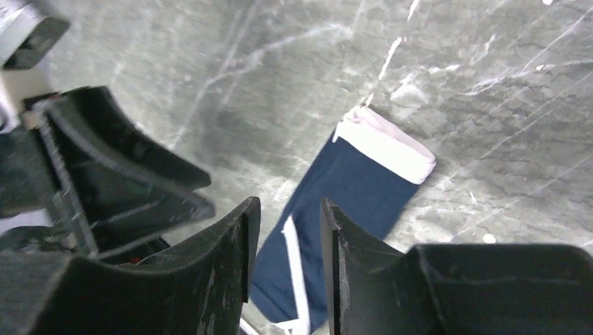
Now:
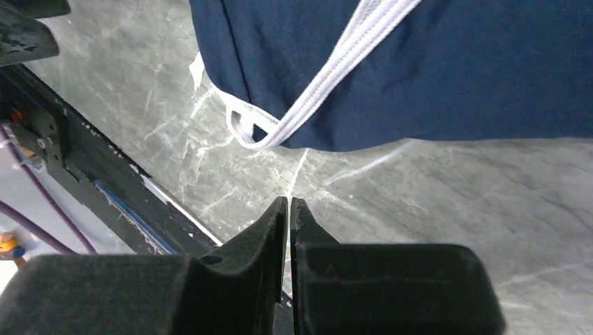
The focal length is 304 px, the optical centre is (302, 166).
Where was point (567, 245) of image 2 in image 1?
out of view
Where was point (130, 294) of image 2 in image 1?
on the gripper
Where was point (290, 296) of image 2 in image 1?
on the gripper
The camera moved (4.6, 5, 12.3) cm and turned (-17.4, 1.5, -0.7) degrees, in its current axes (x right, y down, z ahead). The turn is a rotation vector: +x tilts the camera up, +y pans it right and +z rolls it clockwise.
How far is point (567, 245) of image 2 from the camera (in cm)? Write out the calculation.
In image 1: out of view, so can't triangulate
Depth: about 11.7 cm
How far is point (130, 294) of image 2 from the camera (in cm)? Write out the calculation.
In image 1: it moves with the camera, so can't triangulate
Depth: about 3.2 cm
